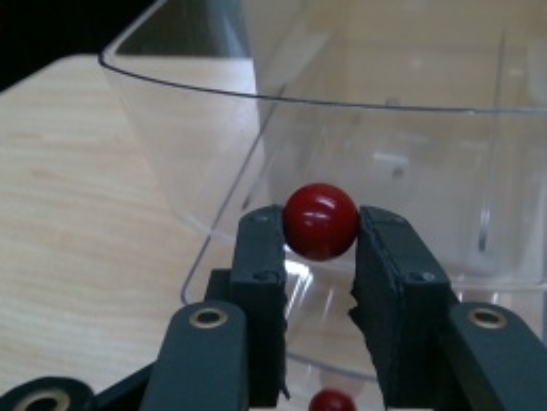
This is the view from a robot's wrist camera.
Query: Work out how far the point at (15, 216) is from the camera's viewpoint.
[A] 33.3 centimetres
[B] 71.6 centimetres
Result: A
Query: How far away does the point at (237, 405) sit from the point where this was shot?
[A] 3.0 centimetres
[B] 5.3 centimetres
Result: B
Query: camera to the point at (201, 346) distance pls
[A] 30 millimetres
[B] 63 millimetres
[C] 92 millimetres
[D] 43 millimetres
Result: B
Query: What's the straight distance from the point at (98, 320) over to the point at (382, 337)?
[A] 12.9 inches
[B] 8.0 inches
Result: B
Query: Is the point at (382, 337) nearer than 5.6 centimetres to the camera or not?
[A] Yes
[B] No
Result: B
